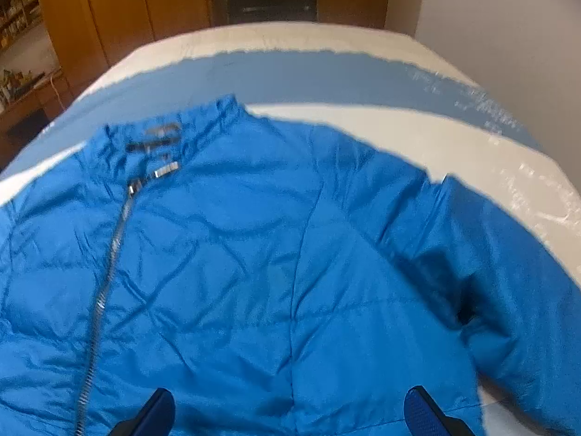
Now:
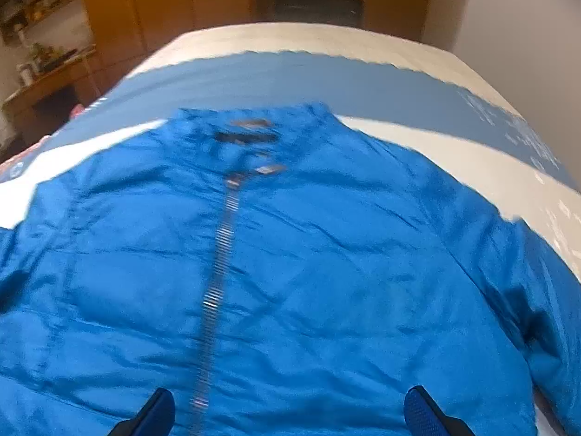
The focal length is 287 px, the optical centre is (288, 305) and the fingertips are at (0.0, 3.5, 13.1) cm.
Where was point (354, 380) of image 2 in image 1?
[214, 377]
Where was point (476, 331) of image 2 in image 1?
[382, 311]
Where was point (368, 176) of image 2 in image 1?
[261, 158]
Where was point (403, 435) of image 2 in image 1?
out of view
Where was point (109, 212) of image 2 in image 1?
[37, 233]
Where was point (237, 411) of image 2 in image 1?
[105, 407]
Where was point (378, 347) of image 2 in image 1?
[249, 338]
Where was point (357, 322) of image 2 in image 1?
[227, 312]
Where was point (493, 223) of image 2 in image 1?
[419, 185]
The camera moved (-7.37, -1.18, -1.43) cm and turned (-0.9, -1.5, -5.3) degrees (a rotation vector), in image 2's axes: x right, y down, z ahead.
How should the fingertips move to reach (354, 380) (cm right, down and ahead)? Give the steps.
Match in image 1: (214, 377)
Lens distortion: small
Without the rotation = (214, 377) rotated by (0.9, 1.5, 5.3) degrees = (216, 365)
Shift in x = 216 - 354 = -138 px
Pixels from centre = 216 - 288 = -72 px
Depth = (focal length × move right - pixels from centre × move ahead) / shift = (287 × (-7.37) - (-72) × (-1.43)) / (-138) = (-2115.19 - 102.96) / (-138) = -2218.15 / (-138) = 16.1 cm
Right of the camera ≈ 3.9 cm
Down from the camera ≈ 4.4 cm
From the fingertips = (right, down, depth) - fingertips = (3.9, 4.4, 16.1) - (0.0, 3.5, 13.1) = (3.9, 0.9, 3.0) cm
Between the fingers? no
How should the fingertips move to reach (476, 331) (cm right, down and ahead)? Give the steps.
Match in image 1: (382, 311)
Lens distortion: too large to triangulate
Depth by eye ≈ 16.6 cm
Right of the camera ≈ 13.0 cm
Down from the camera ≈ 1.8 cm
From the fingertips = (right, down, depth) - fingertips = (13.0, 1.8, 16.6) - (0.0, 3.5, 13.1) = (13.0, -1.7, 3.5) cm
Between the fingers? no
